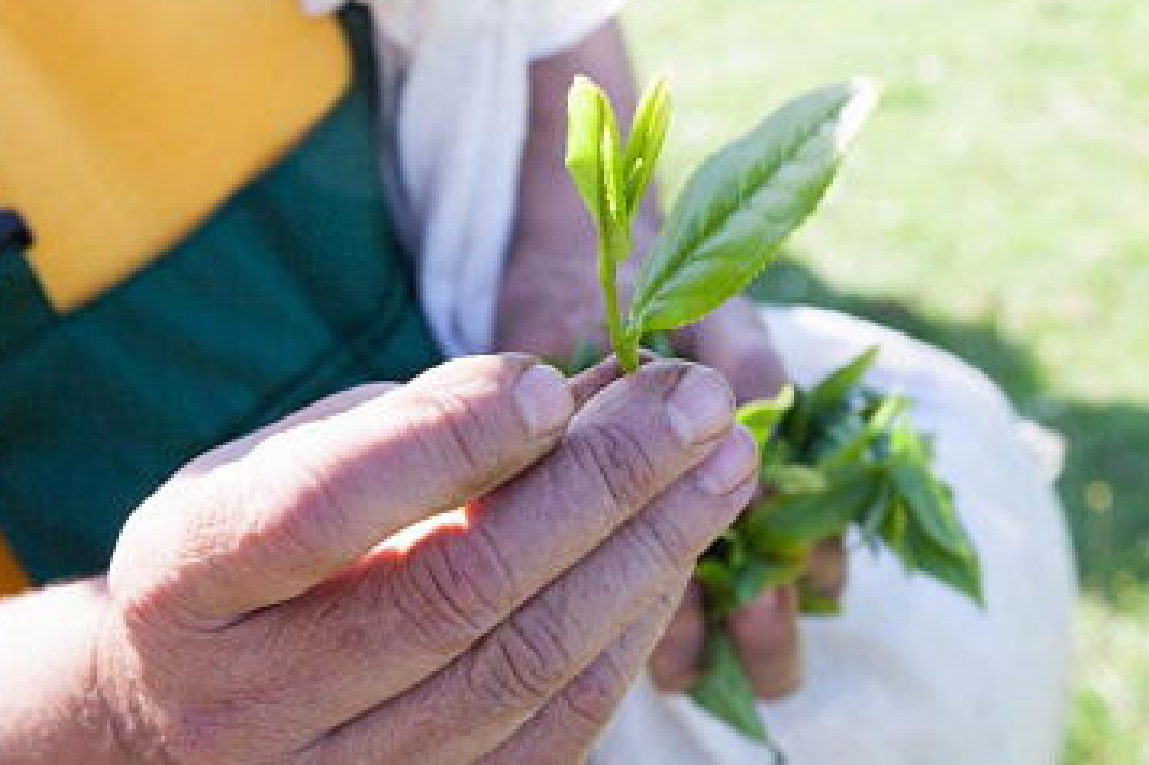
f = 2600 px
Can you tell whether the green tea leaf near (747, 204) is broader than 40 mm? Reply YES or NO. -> NO
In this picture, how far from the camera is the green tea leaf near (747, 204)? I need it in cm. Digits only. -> 51.8
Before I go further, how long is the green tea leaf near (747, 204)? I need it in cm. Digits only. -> 6.8
